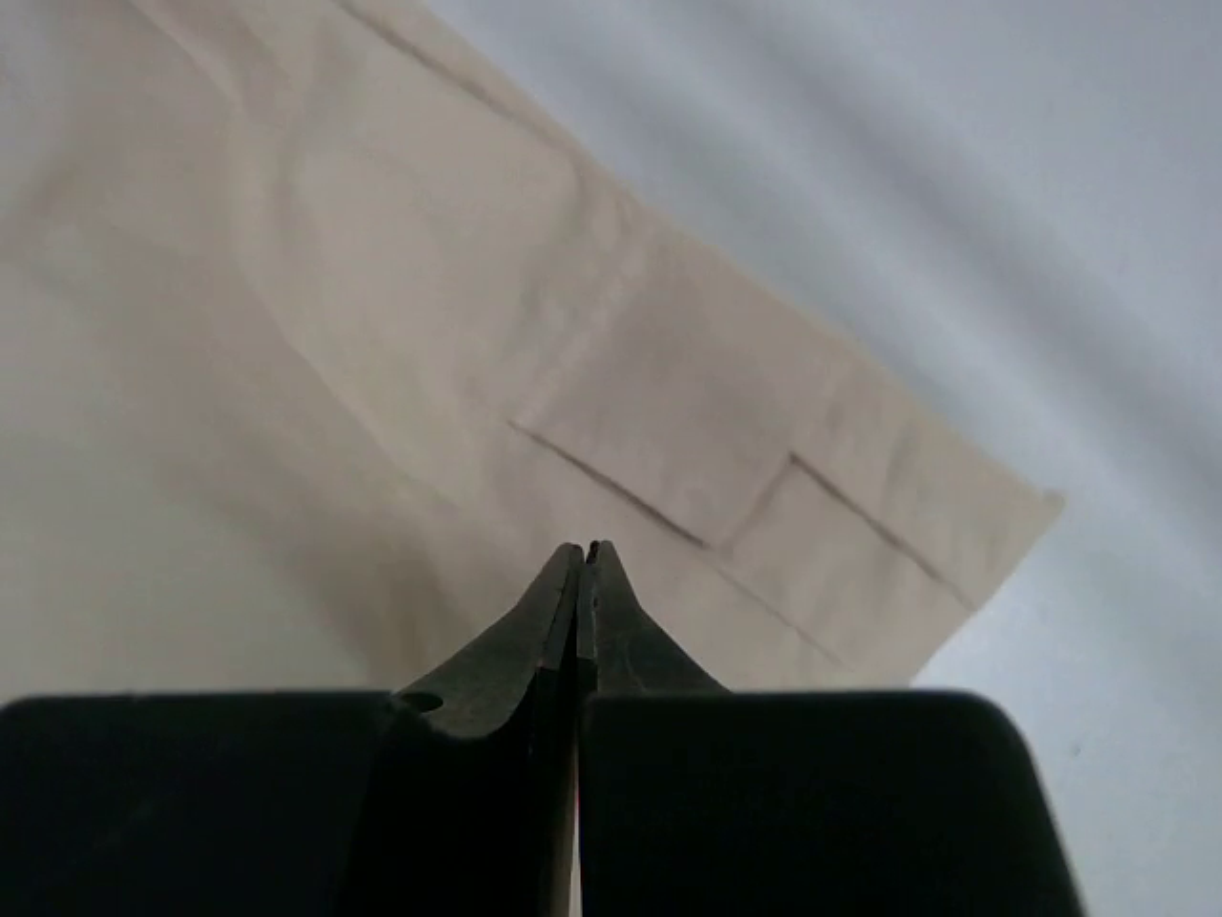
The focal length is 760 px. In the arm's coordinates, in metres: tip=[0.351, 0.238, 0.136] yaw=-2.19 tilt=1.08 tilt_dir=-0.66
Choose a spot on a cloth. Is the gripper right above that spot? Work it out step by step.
Cloth: pixel (350, 342)
Spot straight below the gripper: (574, 585)
Error right in the picture ≈ -0.074 m
Error up in the picture ≈ 0.078 m
Picture right, in the arm's axes = (cos(yaw), sin(yaw)) = (cos(-2.19), sin(-2.19)) = (-0.580, -0.814)
Picture up, in the arm's axes = (-sin(yaw), cos(yaw)) = (0.814, -0.580)
Move = error right * picture right + error up * picture up = -0.074 * (-0.580, -0.814) + 0.078 * (0.814, -0.580) = (0.106, 0.015) m
Target = tip + move = (0.351, 0.238) + (0.106, 0.015) = (0.457, 0.253) m
Length of the move = sqrt(0.106^2 + 0.015^2) = 0.107 m
Lined up (within 0.02 m)? 0.107 >= 0.02, so no
